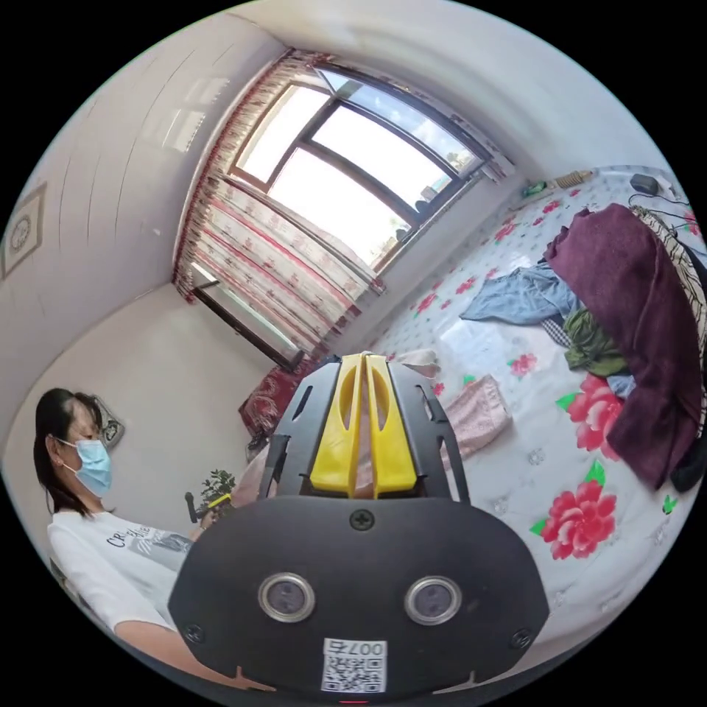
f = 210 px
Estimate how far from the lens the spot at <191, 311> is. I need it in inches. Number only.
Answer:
84.9
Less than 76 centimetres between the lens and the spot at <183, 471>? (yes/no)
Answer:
no
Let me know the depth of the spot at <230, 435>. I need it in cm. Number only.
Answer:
183.7
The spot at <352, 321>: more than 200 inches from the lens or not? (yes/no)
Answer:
no
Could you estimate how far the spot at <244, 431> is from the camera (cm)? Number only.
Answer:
195.6
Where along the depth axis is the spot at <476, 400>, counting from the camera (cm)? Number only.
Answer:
56.6
